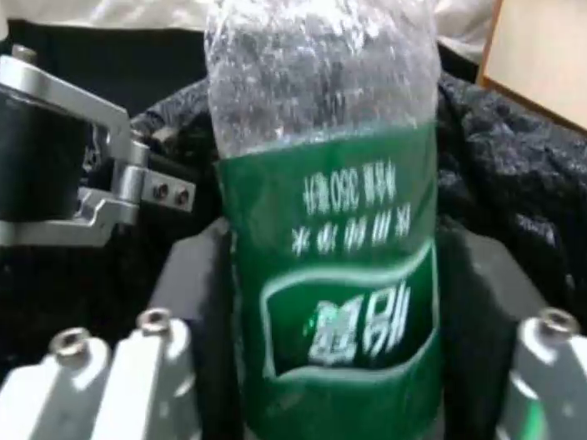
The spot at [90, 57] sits 55cm from the camera.
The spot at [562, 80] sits 61cm from the camera.
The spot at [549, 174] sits 16cm from the camera.
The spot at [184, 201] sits 18cm from the camera.
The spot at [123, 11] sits 52cm from the camera.
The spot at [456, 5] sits 71cm from the camera.
